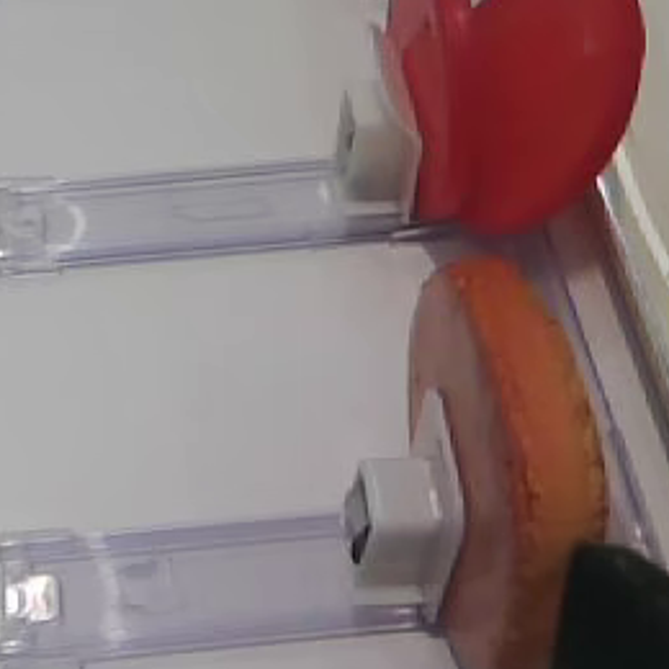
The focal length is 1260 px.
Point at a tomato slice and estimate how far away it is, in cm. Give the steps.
Pixel: (559, 34)
Edges: (459, 80), (628, 114)
Size in pixels = √((628 − 459)² + (114 − 80)²) = 172 px
Actual size ≈ 4.5 cm
Distance from the camera = focal length × actual size / size in pixels = 1260 × 4.5 / 172 = 33.0 cm
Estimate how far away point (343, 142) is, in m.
0.388
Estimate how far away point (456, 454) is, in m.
0.276
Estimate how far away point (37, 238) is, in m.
0.397
